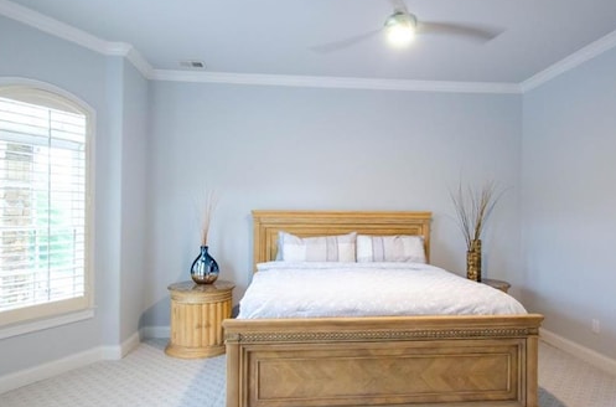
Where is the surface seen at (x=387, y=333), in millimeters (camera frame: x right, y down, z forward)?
(474, 769, 2403)

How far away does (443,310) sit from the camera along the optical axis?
2.47 metres

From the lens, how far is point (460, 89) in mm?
4556

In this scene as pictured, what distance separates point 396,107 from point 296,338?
3.04m

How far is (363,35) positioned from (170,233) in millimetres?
2776

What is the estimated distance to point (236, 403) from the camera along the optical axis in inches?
93.2

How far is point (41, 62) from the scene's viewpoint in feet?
11.0

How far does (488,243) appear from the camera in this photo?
4546mm

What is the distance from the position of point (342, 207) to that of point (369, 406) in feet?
7.82

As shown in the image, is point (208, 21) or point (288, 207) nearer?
point (208, 21)

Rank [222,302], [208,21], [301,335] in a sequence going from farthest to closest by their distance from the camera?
1. [222,302]
2. [208,21]
3. [301,335]

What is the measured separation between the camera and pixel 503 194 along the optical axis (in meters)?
4.56

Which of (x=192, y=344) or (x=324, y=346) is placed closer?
(x=324, y=346)

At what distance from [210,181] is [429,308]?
2813 mm

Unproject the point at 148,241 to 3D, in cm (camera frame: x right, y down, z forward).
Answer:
(-165, 39, 440)

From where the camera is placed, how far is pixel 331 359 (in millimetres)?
2408

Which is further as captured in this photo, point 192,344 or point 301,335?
point 192,344

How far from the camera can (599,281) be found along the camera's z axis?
339 cm

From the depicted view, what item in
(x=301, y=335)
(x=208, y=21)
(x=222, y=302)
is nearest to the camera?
(x=301, y=335)

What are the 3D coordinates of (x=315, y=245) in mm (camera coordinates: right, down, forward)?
(81, 410, 4047)

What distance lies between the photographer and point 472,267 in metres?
4.15

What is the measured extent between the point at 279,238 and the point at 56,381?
2143 mm

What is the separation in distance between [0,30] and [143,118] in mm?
1349
